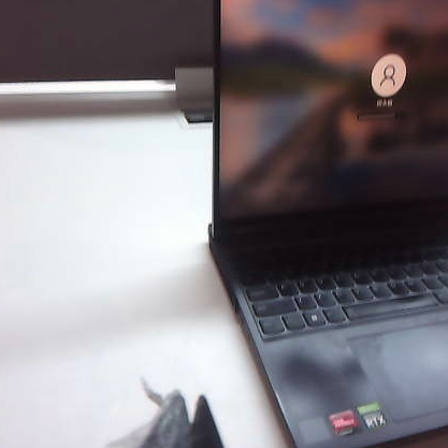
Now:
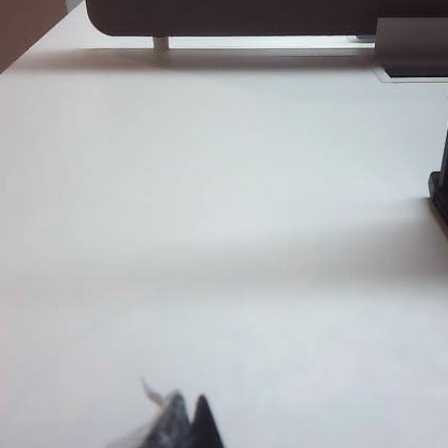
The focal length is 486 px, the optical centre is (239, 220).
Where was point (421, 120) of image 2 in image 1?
[210, 167]
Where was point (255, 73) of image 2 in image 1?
[67, 122]
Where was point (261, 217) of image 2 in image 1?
[73, 277]
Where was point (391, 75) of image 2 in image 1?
[189, 121]
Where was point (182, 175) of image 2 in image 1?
out of view
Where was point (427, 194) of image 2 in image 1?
[206, 240]
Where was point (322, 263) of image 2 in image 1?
[123, 313]
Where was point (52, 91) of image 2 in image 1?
out of view
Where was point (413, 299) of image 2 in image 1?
[189, 333]
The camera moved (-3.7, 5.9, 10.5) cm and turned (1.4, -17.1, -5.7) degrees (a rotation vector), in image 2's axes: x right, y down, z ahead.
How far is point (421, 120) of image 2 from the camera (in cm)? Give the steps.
Same point in image 1: (210, 167)
Lens distortion: small
Corrected for the turn = (210, 167) rotated by (-1.4, 17.1, 5.7) degrees = (362, 182)
Shift in y = 182 − 120 = 62 px
Pixels from centre = 182 − 220 = -38 px
Depth = (focal length × move down − pixels from centre × move ahead) / shift = (486 × 5.9 − (-38) × 10.5) / 62 = (2867.4 − (-399)) / 62 = 3266.4 / 62 = 52.7 cm
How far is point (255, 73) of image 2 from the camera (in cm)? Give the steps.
Same point in image 1: (67, 122)
Lens distortion: small
Corrected for the turn = (67, 122) rotated by (-1.4, 17.1, 5.7) degrees = (228, 131)
Shift in y = 131 − 73 = 58 px
Pixels from centre = 131 − 220 = -89 px
Depth = (focal length × move down − pixels from centre × move ahead) / shift = (486 × 5.9 − (-89) × 10.5) / 58 = (2867.4 − (-934.5)) / 58 = 3801.9 / 58 = 65.5 cm
